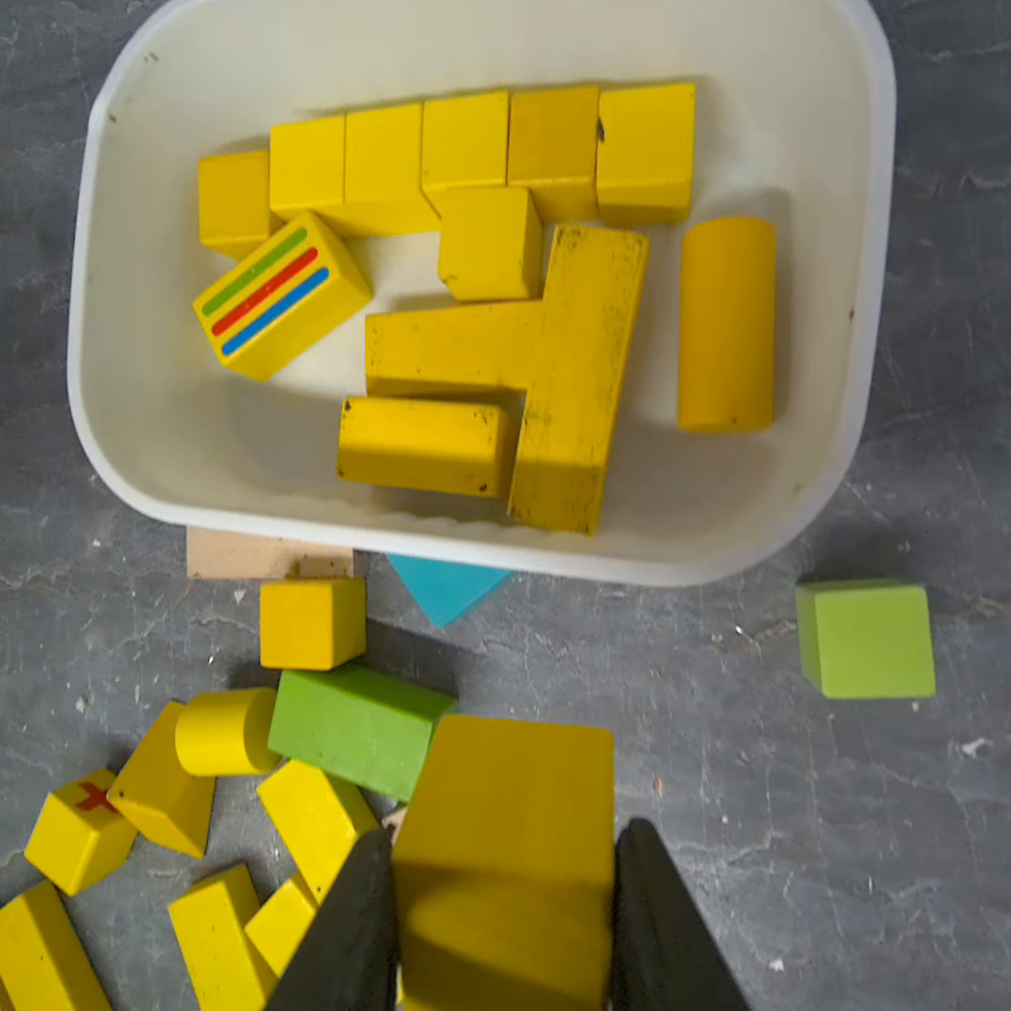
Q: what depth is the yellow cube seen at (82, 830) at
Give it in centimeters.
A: Close to 25.9 cm.
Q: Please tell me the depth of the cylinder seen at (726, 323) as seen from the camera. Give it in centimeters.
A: I'd estimate 20.7 cm.
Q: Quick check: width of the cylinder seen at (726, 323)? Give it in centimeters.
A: Around 2.9 cm, I'd say.
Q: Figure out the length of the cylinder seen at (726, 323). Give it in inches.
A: I'd say 2.5 in.
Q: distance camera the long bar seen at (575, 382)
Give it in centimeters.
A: I'd estimate 21.6 cm.
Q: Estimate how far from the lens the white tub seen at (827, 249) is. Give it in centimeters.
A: Approximately 18.7 cm.
